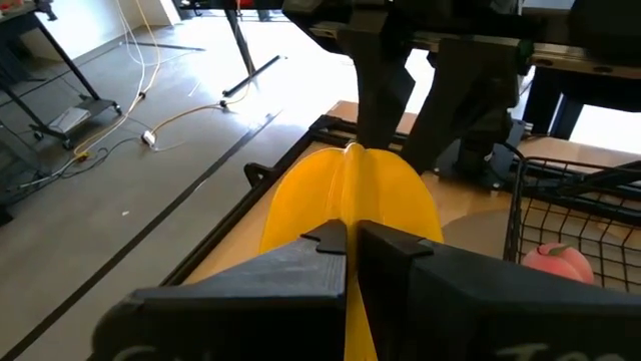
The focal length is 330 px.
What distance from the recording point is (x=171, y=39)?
12.235 ft

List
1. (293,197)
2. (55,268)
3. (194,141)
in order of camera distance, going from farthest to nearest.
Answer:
(194,141)
(55,268)
(293,197)

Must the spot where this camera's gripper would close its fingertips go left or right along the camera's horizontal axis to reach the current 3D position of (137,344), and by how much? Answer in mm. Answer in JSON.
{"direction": "left", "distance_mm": 31}

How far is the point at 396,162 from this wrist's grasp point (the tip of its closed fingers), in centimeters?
4.7

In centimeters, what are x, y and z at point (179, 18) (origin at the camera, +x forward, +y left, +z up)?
(411.1, 183.6, 210.6)

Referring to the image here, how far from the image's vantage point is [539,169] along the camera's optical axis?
57.5 centimetres

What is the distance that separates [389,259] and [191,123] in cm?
254.5

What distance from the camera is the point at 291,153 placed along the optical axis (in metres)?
0.77

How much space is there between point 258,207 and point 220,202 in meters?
1.10

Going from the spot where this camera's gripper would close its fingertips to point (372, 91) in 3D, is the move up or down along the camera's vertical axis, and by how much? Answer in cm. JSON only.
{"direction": "up", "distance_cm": 7.0}

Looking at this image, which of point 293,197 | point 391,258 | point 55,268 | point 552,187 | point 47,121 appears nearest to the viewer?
point 391,258

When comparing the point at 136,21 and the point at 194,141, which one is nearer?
the point at 194,141

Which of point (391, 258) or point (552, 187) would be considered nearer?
point (391, 258)

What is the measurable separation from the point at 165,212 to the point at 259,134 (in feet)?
2.47

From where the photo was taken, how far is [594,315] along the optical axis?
0.04 metres

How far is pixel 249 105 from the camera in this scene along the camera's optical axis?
242.3 cm

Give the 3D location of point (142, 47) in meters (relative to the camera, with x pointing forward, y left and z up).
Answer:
(3.697, 2.078, 1.561)

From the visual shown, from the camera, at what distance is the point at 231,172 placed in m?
1.87

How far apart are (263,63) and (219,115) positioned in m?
0.77

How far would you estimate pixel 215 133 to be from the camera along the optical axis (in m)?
2.21

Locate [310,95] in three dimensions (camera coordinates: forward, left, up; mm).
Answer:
(2435, 92, 656)

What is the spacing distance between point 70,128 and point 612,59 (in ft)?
9.45

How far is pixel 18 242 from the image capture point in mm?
1734

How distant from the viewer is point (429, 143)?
0.17m

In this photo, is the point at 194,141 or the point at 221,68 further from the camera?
the point at 221,68

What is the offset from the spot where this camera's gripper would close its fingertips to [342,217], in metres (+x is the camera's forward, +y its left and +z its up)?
(0.002, 0.004, 0.007)

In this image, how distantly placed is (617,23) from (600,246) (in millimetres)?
506
